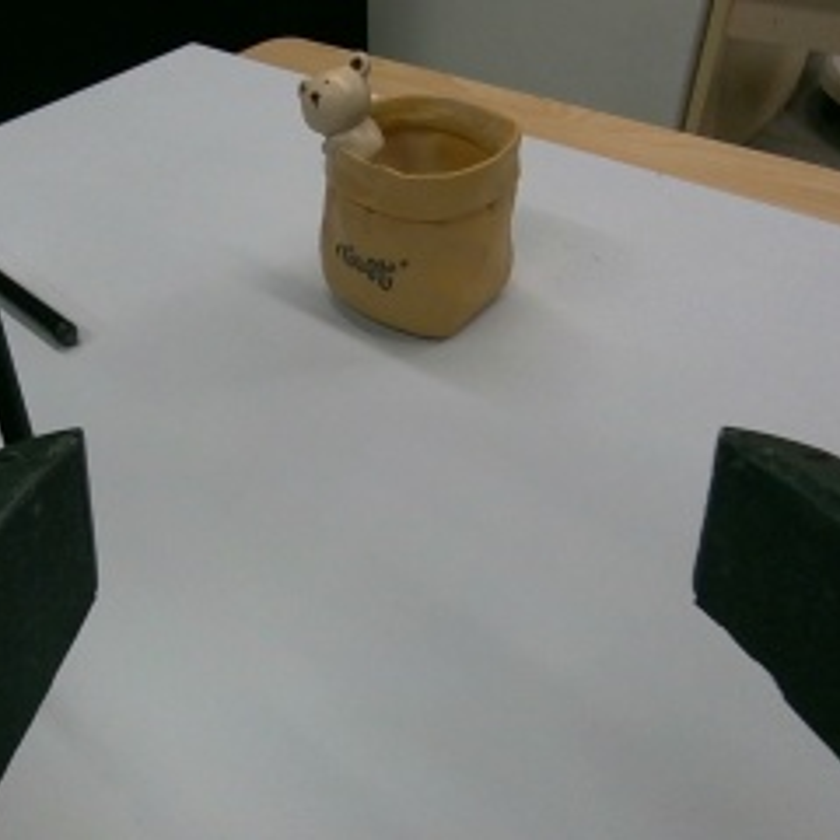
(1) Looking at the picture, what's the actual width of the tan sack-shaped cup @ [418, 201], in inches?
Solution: ~2.9 inches
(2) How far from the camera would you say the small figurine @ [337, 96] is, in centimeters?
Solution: ~28.3 centimeters
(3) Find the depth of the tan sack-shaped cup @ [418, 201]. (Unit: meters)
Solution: ~0.283 meters
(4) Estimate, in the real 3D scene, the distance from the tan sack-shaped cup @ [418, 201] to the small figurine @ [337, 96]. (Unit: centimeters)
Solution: ~4.9 centimeters
